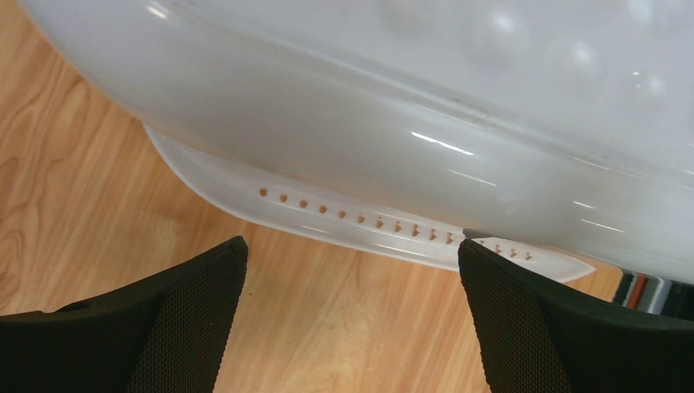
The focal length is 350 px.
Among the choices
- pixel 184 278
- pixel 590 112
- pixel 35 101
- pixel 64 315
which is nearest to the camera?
pixel 64 315

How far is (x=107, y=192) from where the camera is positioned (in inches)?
7.44

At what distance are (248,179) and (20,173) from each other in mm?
115

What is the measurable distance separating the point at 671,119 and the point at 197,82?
27.5 cm

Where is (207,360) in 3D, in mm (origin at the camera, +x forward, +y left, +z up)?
(111, 46, -51)

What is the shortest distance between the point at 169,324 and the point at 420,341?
0.176 m

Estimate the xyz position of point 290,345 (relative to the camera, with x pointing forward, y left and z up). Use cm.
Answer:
(21.2, 3.8, -8.7)

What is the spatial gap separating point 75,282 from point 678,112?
37.2cm

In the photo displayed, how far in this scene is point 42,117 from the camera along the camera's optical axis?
0.181m

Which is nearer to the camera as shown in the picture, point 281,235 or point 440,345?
point 281,235

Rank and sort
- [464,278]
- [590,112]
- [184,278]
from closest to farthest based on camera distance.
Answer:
[184,278]
[464,278]
[590,112]

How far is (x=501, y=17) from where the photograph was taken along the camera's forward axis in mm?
204

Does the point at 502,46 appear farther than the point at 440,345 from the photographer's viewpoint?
No

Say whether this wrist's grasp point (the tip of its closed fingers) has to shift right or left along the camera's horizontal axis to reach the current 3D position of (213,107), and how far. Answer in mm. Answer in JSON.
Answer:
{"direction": "left", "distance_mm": 44}

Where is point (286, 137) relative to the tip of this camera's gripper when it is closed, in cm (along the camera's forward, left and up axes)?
(-3.3, 2.1, 3.9)

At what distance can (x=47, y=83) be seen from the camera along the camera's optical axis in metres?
0.180

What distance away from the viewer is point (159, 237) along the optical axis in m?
0.195

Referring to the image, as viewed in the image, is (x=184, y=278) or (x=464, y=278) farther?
(x=464, y=278)

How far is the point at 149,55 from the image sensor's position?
10.7 centimetres

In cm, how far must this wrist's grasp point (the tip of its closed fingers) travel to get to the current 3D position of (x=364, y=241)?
6.7

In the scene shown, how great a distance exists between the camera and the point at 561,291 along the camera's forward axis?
9.3cm

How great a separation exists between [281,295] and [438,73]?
155 millimetres

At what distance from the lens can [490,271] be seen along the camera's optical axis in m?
0.116

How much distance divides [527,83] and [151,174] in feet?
0.726

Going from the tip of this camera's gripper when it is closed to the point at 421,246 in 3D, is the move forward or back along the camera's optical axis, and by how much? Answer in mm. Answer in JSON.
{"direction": "forward", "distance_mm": 70}

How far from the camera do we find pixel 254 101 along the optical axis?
0.114 metres

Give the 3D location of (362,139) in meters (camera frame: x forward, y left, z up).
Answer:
(0.120, -0.003, 0.020)
